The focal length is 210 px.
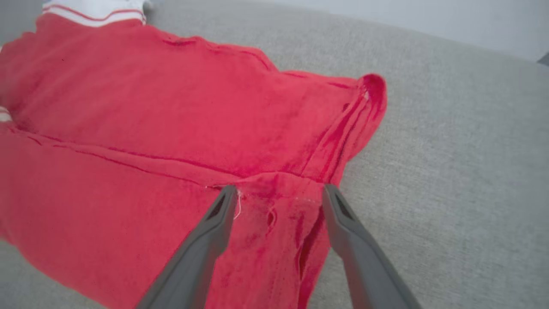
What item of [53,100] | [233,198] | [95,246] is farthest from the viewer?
[53,100]

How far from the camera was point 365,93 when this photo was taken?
173 millimetres

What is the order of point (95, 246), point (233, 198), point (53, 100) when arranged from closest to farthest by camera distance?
point (233, 198)
point (95, 246)
point (53, 100)

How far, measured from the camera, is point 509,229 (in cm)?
14.1

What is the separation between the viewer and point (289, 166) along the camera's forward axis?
6.20 inches

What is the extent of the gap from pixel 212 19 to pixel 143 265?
257 mm

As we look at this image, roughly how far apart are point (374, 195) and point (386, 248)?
3.5 centimetres

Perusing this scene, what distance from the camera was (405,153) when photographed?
0.164 meters

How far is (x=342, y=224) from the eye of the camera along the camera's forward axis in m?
0.082

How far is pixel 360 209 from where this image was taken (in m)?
0.149

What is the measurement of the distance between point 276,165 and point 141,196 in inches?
3.85

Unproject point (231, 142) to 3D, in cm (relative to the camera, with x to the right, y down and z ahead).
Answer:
(-3.4, -0.9, 17.1)

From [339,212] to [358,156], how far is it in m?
0.088

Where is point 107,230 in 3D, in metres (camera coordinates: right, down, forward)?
(-0.110, 0.051, 0.138)

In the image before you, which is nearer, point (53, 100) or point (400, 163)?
point (400, 163)

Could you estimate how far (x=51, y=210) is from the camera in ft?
0.471

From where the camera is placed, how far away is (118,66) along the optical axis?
0.693 feet

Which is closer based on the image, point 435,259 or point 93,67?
point 435,259

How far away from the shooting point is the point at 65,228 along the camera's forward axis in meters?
0.138

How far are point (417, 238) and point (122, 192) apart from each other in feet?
0.675

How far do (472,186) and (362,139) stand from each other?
3.37 inches

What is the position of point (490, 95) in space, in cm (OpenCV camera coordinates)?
(19.6, -5.3, 18.7)

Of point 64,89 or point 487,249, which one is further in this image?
point 64,89
